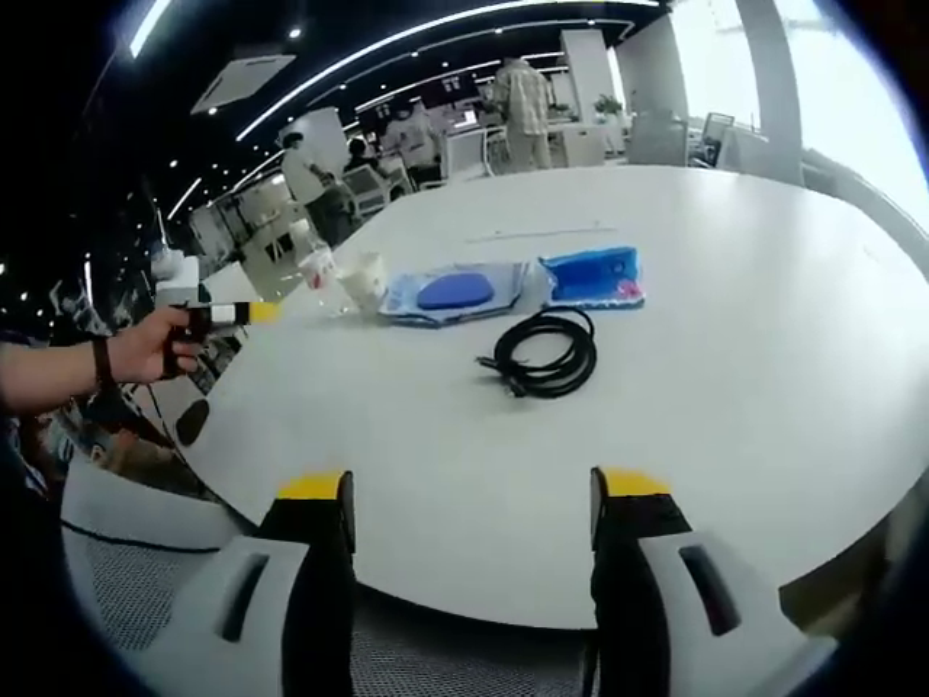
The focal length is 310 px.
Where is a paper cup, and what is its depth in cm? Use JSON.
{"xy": [363, 279], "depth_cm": 40.3}
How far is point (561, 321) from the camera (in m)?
0.323
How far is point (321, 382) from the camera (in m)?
0.366
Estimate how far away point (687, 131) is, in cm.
146.5
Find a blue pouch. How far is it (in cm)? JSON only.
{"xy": [595, 279], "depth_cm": 35.0}
